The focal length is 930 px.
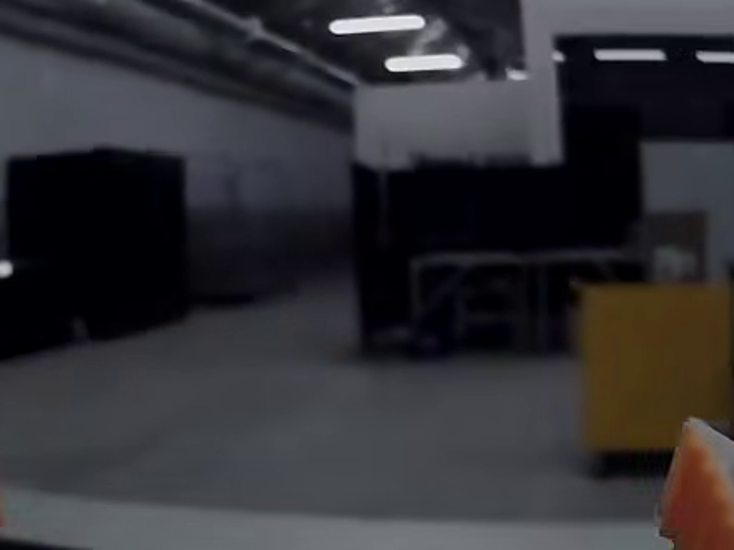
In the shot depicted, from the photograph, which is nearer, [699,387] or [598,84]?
[699,387]

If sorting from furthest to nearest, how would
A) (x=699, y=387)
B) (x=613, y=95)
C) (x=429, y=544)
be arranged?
(x=613, y=95) → (x=699, y=387) → (x=429, y=544)

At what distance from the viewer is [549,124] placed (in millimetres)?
5880

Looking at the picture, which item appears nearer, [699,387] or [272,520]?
[272,520]

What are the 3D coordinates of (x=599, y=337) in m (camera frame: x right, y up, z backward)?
(0.944, -0.248, -3.615)

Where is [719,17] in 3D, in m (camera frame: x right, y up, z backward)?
(2.275, 1.662, -5.231)

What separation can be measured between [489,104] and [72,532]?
5463mm

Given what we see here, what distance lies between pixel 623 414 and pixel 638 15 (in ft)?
9.922

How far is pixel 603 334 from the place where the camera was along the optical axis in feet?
11.849

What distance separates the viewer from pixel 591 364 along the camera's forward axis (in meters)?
3.636

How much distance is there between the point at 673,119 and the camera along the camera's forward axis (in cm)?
547.5

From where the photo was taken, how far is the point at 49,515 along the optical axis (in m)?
1.234

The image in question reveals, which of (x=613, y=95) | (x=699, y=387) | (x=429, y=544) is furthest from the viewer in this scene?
(x=613, y=95)

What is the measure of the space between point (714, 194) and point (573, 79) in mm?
1216

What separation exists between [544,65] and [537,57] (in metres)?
0.072

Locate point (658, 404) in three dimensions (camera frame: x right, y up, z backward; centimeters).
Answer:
(118.4, -51.4, -352.2)

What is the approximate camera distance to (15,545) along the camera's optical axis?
103.8 cm

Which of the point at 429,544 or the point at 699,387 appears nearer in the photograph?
the point at 429,544

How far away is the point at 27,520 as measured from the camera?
1204 millimetres

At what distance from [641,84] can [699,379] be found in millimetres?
2714

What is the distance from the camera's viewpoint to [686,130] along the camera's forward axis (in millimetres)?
5433

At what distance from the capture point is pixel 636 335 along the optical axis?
3554 millimetres

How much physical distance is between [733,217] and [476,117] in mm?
1967
